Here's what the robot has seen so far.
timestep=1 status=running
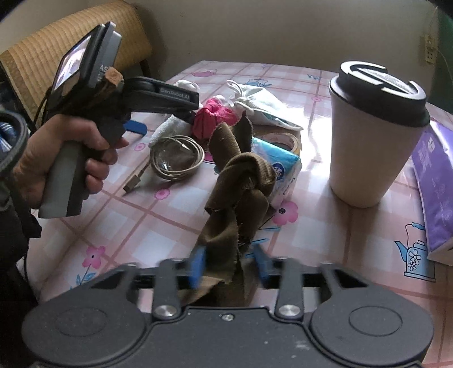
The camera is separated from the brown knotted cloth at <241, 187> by 0.116 m.
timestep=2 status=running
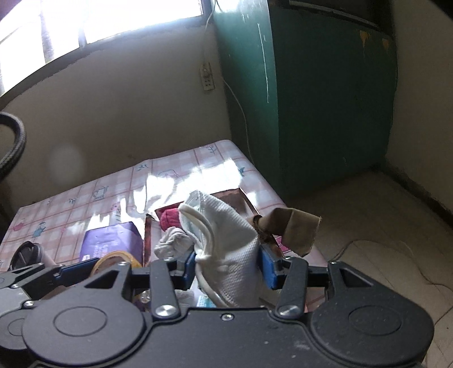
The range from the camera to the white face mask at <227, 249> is 0.120 m.
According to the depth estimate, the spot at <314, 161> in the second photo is 0.827 m from the camera.
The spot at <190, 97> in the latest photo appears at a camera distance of 1.062 m.
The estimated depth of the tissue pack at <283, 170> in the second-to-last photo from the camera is 0.178 m.
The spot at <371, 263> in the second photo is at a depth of 0.670 m.
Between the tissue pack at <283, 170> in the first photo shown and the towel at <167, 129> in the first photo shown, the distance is 0.158 m.
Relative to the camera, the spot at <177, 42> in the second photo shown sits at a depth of 0.858 m.
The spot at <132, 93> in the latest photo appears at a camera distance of 0.933 m.
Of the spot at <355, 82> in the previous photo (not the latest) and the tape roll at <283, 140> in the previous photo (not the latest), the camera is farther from the tape roll at <283, 140> in the previous photo (not the latest).
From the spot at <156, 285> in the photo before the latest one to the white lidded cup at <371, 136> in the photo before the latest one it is 0.148 m.
